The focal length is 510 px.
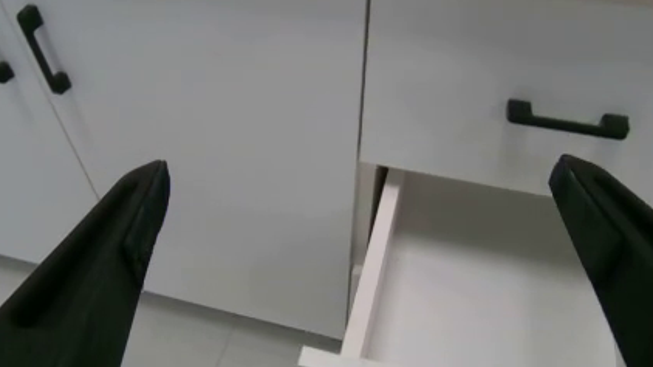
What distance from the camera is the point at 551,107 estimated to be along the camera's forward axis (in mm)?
436

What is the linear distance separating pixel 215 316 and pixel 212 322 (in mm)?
13

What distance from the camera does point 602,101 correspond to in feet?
1.376

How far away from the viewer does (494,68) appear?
16.66 inches

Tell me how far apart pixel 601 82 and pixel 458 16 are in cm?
12.9

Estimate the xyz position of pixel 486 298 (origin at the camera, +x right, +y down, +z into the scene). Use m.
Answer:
(0.204, 0.145, 0.629)

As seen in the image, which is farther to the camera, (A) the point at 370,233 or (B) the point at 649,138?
(A) the point at 370,233

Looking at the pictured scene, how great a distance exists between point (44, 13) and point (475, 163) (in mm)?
457

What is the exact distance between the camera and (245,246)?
0.714 metres

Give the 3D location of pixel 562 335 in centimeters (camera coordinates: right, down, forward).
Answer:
(28.6, 18.4, 59.4)

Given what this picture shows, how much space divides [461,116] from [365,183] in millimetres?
142

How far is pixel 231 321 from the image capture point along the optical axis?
975 mm

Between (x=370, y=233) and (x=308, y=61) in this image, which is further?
(x=370, y=233)

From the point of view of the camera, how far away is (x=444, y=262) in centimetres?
66.2

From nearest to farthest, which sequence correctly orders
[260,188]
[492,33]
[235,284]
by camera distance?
[492,33], [260,188], [235,284]

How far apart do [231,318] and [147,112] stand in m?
0.535

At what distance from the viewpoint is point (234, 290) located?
2.686 feet

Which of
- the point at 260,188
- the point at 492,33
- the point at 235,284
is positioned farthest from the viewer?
the point at 235,284

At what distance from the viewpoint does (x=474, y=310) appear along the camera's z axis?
618 mm

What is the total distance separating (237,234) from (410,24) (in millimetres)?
396

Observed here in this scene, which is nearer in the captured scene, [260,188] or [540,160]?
[540,160]

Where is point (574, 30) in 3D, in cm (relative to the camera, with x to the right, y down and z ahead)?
(18.9, -11.6, 38.4)

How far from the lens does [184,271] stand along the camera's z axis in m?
0.815
